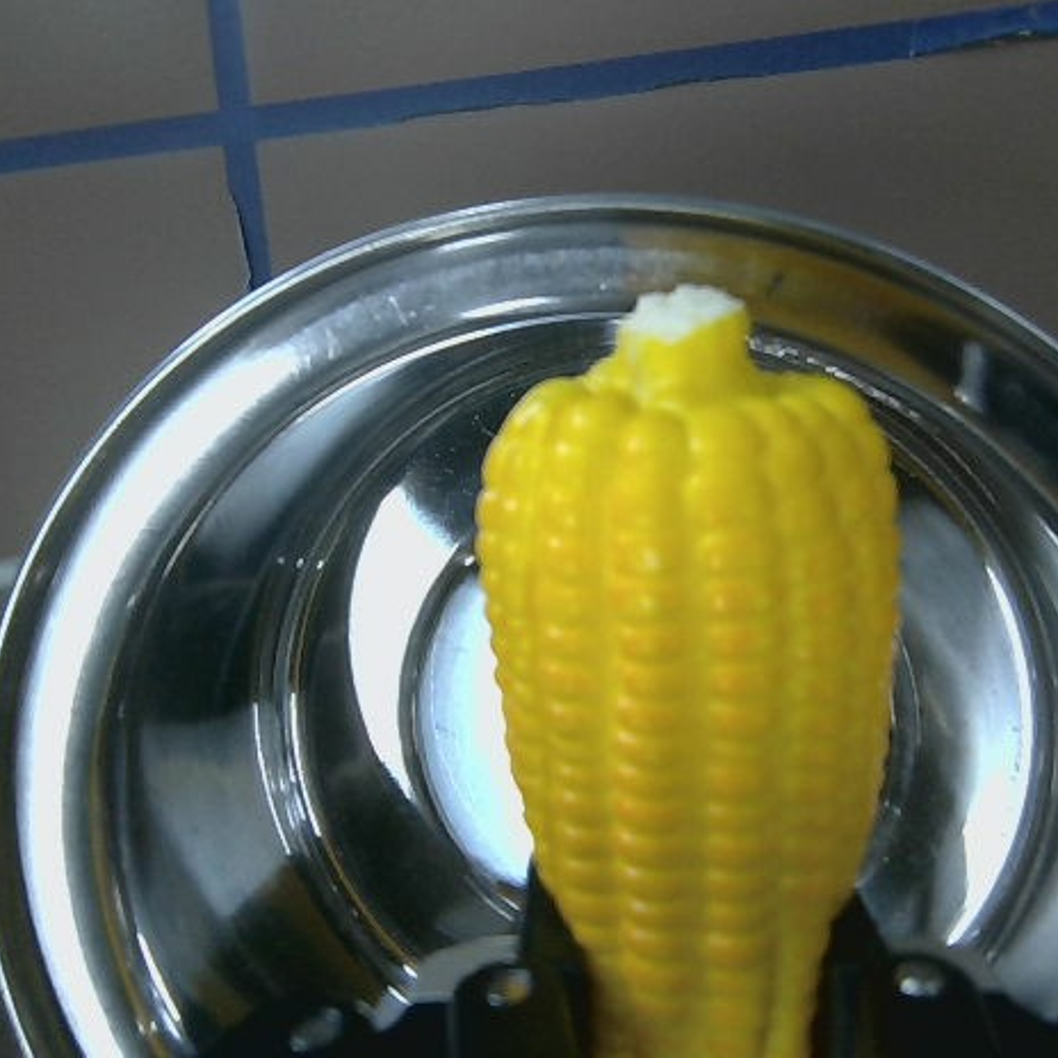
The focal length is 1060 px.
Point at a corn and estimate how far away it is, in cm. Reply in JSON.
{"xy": [687, 534], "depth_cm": 11.6}
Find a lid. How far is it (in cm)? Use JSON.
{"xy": [251, 806], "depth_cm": 25.7}
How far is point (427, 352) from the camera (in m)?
0.20
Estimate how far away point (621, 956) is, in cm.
13.2
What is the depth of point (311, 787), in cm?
27.5
